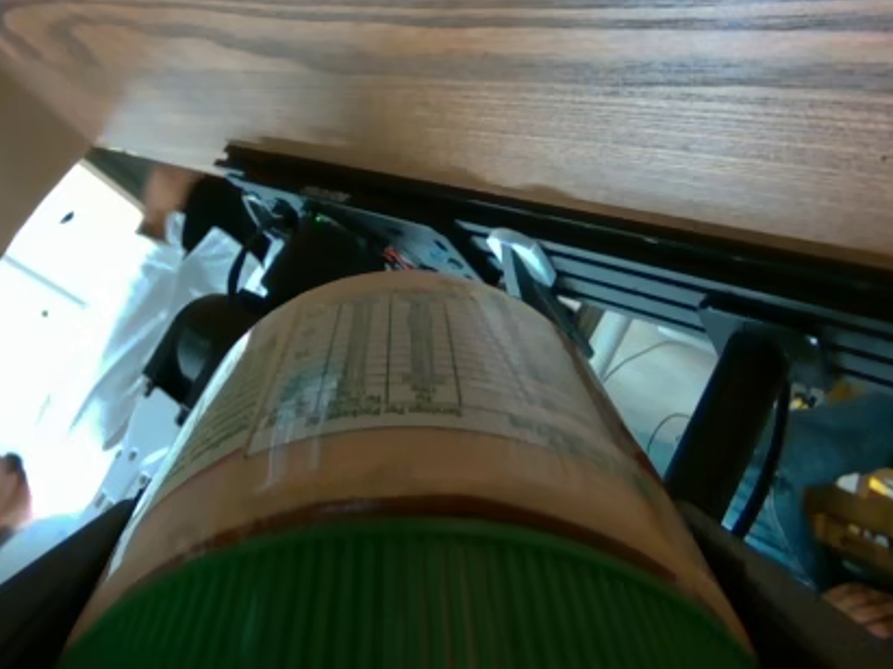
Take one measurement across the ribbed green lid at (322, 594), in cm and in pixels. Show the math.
Actual span ≈ 4.8 cm
Endpoints: (131, 594), (678, 594)
Apparent span = 678 - 131 = 547 px
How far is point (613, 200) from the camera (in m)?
0.29
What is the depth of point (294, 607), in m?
0.06
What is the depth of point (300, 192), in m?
0.44
